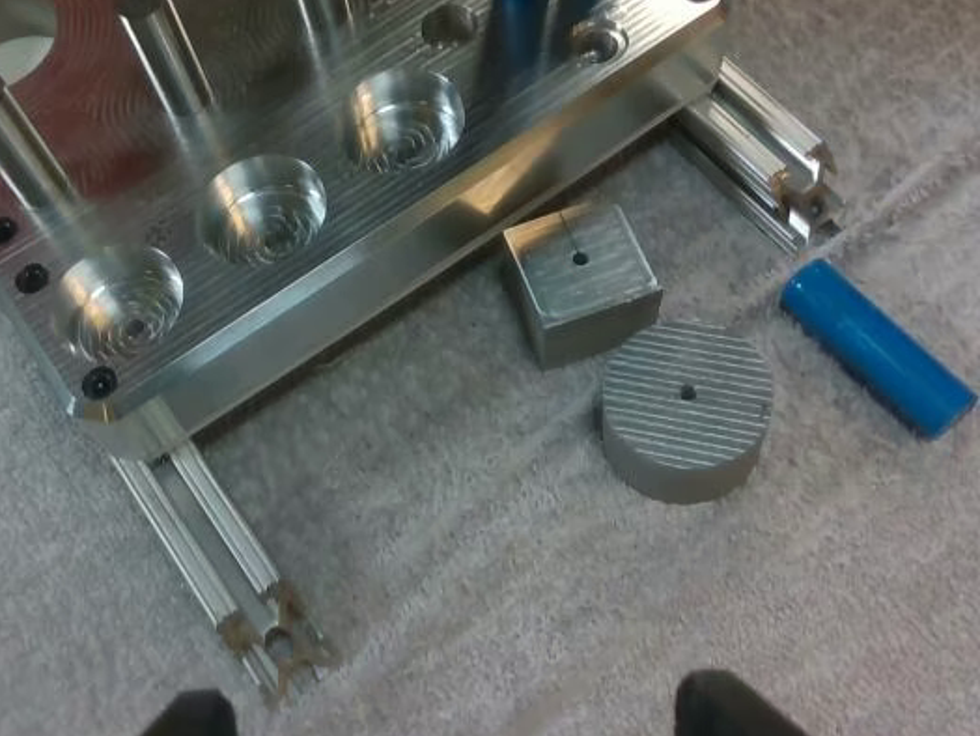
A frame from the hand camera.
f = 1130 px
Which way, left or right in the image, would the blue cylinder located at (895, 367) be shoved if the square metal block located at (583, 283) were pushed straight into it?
Right.
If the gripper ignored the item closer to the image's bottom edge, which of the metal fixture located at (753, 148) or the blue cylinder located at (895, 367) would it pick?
The metal fixture.
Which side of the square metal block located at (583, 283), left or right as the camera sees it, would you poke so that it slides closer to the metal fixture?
Left.
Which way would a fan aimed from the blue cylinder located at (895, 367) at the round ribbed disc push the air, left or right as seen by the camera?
Left.
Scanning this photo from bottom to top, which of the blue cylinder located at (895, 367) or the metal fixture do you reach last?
The metal fixture.
